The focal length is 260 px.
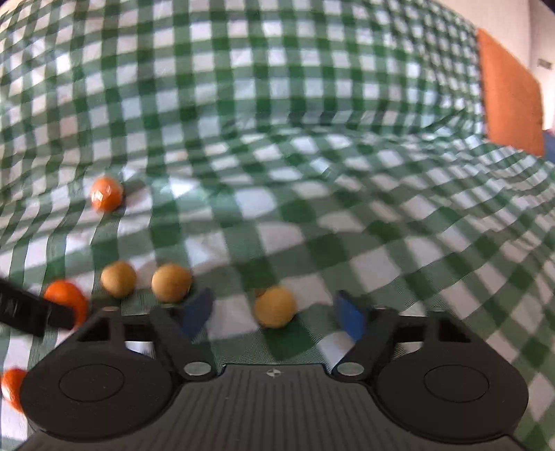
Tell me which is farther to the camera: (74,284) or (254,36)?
(254,36)

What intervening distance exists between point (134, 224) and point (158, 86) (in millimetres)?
245

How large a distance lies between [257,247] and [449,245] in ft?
0.594

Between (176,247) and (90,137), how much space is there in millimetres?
298

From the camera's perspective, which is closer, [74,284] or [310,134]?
[74,284]

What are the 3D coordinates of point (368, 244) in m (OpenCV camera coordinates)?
(0.076, 0.009, 0.202)

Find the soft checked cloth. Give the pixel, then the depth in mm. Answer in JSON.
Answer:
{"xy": [312, 173], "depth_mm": 302}

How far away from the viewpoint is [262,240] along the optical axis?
20.4 centimetres

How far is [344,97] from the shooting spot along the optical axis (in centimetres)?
40.7

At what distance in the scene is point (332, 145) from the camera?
36.3 cm

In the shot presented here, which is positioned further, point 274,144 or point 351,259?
point 274,144

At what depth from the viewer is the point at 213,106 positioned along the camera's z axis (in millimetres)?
361

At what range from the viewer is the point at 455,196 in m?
0.299

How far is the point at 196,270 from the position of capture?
182 millimetres

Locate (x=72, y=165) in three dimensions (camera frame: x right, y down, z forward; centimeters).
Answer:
(-31.0, -10.3, 29.9)

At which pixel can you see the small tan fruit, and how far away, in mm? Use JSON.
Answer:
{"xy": [274, 306], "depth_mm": 149}

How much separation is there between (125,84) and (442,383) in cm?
45.4

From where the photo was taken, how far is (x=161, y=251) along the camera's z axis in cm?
19.1

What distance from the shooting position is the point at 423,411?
0.124 ft
